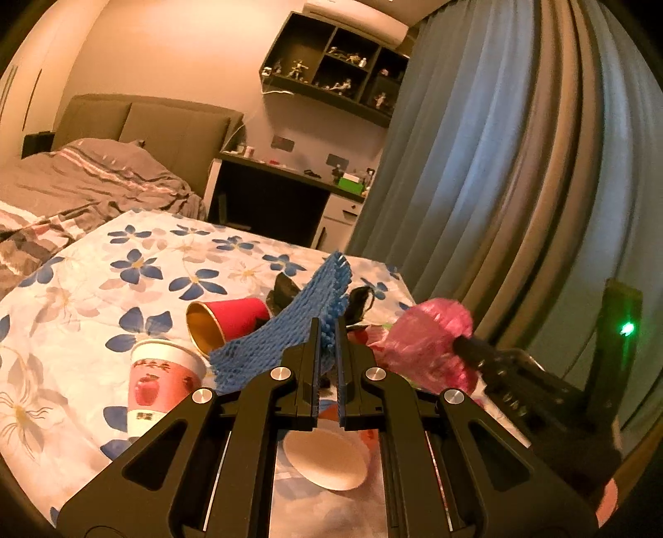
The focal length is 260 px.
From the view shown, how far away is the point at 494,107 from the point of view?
609 millimetres

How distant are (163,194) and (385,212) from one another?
118.5 cm

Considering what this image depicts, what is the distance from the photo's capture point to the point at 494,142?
23.87 inches

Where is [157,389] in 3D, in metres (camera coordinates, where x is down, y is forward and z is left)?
(0.089, 0.132, 0.121)

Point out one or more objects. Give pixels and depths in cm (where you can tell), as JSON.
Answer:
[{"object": "flowered bedspread", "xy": [83, 298]}, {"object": "pink bag", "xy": [427, 335], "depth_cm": 20.7}, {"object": "red cup", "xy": [232, 319], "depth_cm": 25.0}, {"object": "overturned cup", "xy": [327, 455]}, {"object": "apple-print paper cup", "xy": [162, 377], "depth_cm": 14.1}, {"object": "blue foam net", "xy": [282, 335]}]

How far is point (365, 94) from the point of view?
5.074 feet

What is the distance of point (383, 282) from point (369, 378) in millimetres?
635

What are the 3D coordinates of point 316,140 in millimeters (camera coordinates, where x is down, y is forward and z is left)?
(-983, 1853, 100)

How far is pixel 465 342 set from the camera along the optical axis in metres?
0.181

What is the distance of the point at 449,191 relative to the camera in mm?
812

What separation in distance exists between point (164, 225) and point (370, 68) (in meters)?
1.759

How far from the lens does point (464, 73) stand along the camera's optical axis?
0.774m

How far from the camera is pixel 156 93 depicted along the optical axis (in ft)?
4.356

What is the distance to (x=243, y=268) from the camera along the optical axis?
481 mm

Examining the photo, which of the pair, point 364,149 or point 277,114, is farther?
point 364,149

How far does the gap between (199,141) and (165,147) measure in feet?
0.839

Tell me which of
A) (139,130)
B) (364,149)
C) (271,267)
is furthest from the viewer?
(364,149)

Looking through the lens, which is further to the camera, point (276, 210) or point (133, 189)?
point (276, 210)
